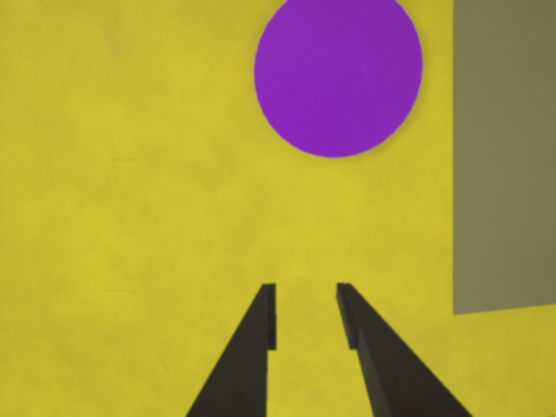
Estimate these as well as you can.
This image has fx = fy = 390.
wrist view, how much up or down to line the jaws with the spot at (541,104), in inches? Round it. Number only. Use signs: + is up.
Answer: 2
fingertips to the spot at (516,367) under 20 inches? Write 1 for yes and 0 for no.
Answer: 1
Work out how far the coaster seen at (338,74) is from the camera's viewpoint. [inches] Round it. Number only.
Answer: 8
